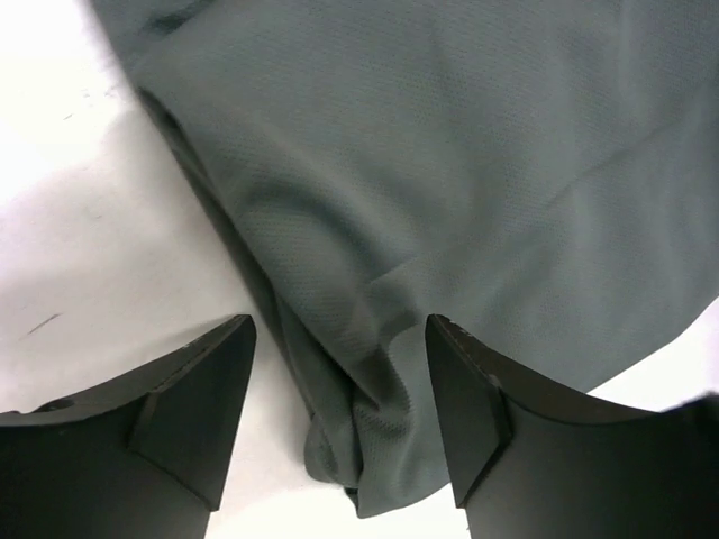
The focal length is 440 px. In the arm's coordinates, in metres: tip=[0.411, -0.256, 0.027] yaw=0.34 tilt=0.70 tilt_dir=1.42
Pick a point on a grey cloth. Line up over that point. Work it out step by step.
Grey cloth: pixel (370, 416)
Going straight down, the gripper lands at: (337, 324)
Offset right in the picture ≈ 0.010 m
Offset up in the picture ≈ -0.034 m
Picture right, in the arm's axes = (cos(yaw), sin(yaw)) = (cos(0.34), sin(0.34)) = (0.943, 0.333)
Picture up, in the arm's axes = (-sin(yaw), cos(yaw)) = (-0.333, 0.943)
Move = offset right × picture right + offset up × picture up = 0.010 × (0.943, 0.333) + (-0.034) × (-0.333, 0.943) = (0.021, -0.029) m
New position = tip + move = (0.411, -0.256) + (0.021, -0.029) = (0.432, -0.285) m
Length of the move = √(0.021² + (-0.029)²) = 0.036 m
Lined up before moving (within 0.02 m)? 0.036 ≥ 0.02, so no
